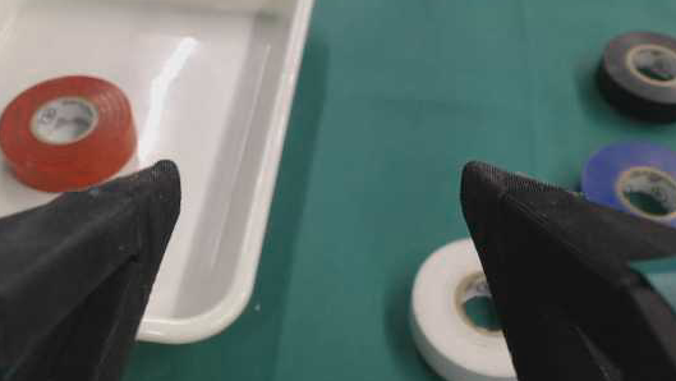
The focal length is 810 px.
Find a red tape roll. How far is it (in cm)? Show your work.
Location: (65, 132)
Opposite edges: (0, 147), (132, 121)
Size in pixels = √((132 − 0)² + (147 − 121)²) = 135 px
True size ≈ 7.1 cm
Distance from the camera = focal length × true size ÷ size in pixels = 810 × 7.1 ÷ 135 = 42.6 cm
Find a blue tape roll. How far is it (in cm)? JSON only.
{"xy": [625, 175], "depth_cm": 44.5}
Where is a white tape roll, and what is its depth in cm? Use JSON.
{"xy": [469, 354], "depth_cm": 36.9}
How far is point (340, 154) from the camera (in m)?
0.474
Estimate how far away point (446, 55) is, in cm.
53.3
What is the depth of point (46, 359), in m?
0.129
